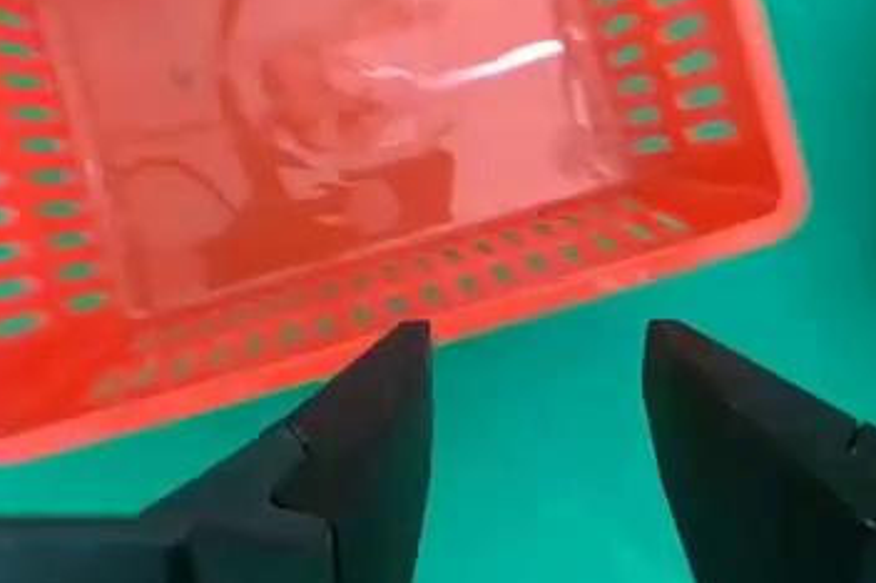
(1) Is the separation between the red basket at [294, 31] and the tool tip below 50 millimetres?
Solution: No
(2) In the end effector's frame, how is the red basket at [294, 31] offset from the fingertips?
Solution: 54 millimetres to the left, then 27 millimetres up, then 114 millimetres forward
